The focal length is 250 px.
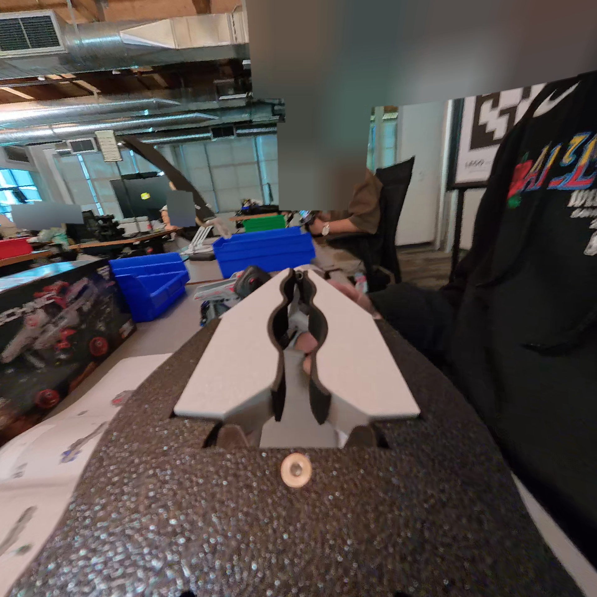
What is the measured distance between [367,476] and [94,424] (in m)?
0.304

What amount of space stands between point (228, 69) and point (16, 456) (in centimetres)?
575.4

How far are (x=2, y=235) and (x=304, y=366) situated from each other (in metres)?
5.886

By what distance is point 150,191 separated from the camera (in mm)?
4745

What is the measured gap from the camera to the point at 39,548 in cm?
15.5

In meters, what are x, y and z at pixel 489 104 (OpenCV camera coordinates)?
(0.427, -0.435, 0.561)

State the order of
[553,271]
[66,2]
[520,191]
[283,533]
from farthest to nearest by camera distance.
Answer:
[66,2], [520,191], [553,271], [283,533]

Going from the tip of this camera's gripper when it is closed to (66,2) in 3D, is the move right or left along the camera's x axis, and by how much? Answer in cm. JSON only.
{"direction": "left", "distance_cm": 263.4}

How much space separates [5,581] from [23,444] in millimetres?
116

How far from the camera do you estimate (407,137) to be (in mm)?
3614

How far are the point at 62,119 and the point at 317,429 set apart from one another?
723.7 centimetres

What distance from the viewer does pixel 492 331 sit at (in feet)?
0.803

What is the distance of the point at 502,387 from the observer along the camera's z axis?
212mm

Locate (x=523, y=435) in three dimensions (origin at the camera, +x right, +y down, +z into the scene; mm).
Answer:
(165, 101, 184)

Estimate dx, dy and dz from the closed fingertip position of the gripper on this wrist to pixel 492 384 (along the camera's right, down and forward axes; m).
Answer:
(0.173, 0.091, 0.070)

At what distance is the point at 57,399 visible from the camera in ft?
0.987

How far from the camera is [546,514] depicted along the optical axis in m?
0.153

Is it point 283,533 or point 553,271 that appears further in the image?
point 553,271

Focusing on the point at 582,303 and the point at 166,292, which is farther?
the point at 166,292

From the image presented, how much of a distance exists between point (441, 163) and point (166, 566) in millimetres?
4598

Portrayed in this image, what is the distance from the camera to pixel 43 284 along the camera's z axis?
0.306 m

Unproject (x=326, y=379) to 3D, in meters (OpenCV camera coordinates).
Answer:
(0.008, 0.024, 0.073)

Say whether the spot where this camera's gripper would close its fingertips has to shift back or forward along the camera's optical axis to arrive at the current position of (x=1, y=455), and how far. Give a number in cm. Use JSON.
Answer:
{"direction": "forward", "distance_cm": 6.4}

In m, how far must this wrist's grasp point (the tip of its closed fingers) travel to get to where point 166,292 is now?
0.486

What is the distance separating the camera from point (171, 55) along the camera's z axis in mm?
2962

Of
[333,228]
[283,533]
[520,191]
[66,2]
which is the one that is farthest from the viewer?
[66,2]

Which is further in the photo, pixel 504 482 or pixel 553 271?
pixel 553 271
